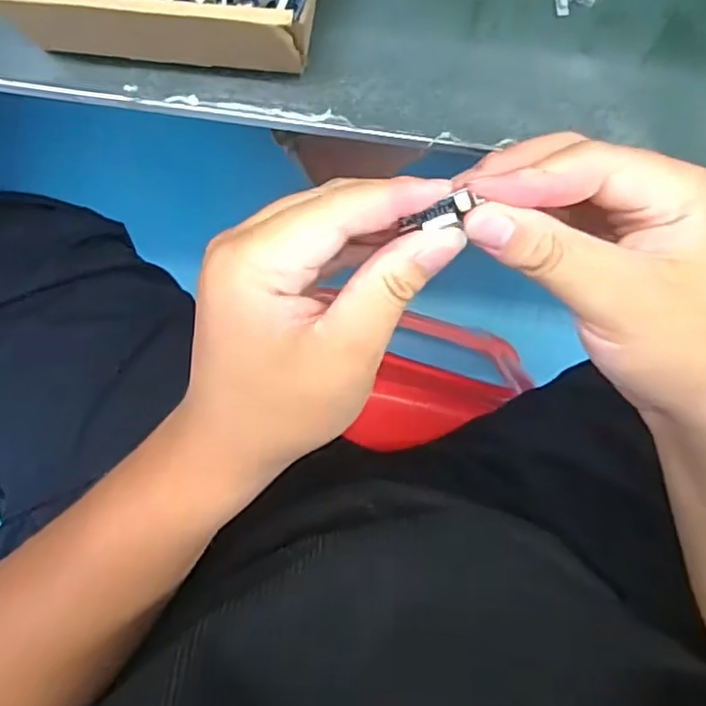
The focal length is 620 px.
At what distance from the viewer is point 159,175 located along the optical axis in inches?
54.00

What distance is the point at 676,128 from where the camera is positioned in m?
0.282

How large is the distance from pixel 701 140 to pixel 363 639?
0.903ft

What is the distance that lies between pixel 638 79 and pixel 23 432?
0.452 meters

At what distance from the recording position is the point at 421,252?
227 millimetres

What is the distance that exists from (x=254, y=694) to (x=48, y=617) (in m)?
0.092

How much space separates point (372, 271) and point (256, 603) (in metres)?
0.169

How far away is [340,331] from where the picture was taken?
221 millimetres

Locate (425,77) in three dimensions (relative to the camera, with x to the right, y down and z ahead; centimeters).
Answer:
(3.4, -13.5, 28.2)

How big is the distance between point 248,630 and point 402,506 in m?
0.104

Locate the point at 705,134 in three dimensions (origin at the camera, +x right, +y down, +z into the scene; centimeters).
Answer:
(16.3, -10.4, 28.3)

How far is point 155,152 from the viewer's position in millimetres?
1348

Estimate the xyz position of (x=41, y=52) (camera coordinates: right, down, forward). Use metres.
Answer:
(-0.156, -0.150, 0.278)

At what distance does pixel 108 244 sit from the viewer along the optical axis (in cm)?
52.7

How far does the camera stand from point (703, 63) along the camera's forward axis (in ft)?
0.921

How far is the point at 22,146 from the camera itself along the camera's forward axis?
3.994ft

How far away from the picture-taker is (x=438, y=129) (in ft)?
0.928
